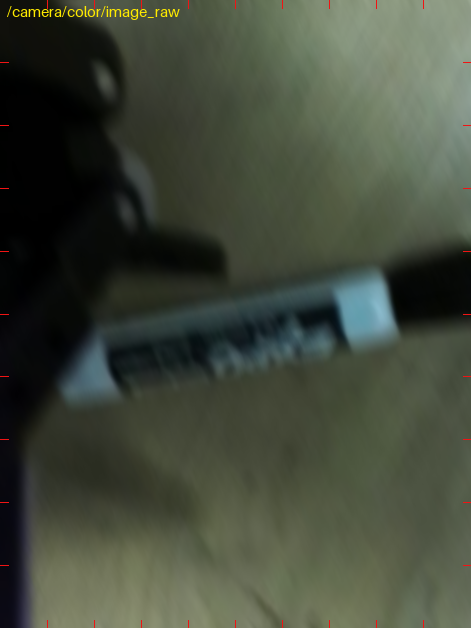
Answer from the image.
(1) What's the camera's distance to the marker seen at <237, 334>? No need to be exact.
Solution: 202 mm
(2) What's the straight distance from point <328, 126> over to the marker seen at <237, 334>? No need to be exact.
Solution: 61 mm
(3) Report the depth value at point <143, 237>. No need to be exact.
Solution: 125 mm
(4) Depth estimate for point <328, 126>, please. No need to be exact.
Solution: 200 mm
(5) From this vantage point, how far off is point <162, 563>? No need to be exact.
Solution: 234 mm
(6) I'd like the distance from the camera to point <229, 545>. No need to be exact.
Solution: 227 mm
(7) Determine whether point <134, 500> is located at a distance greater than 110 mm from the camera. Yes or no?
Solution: Yes
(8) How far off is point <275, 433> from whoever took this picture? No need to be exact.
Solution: 217 mm
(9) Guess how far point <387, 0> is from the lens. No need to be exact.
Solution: 191 mm
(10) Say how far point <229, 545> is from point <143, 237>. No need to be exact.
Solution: 133 mm
